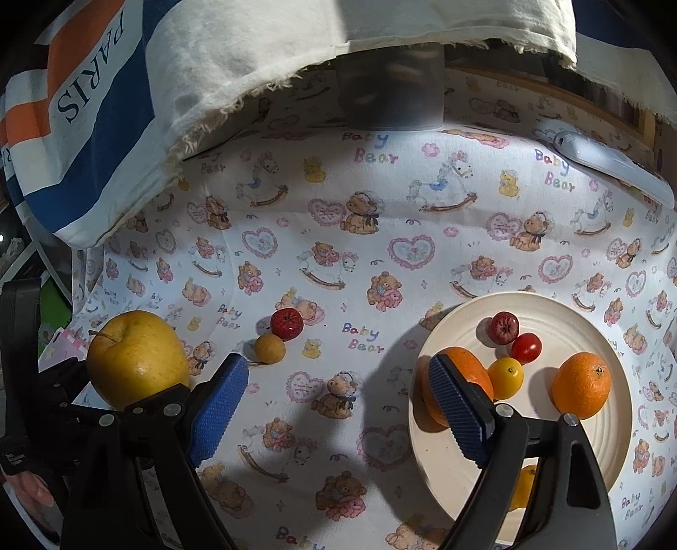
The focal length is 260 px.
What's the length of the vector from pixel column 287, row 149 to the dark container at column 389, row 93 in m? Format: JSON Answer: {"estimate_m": 0.080}
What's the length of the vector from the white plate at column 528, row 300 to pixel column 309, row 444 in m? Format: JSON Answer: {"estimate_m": 0.205}
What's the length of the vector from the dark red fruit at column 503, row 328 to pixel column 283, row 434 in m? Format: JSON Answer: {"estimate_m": 0.176}
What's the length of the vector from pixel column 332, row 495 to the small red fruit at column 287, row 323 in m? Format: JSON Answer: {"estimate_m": 0.132}
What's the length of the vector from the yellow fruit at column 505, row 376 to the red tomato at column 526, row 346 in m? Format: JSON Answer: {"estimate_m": 0.042}
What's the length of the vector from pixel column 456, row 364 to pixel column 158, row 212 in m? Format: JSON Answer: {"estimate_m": 0.306}
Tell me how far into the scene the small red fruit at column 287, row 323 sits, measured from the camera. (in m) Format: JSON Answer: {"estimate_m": 0.200}
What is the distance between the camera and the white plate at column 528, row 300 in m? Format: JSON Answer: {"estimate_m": 0.178}
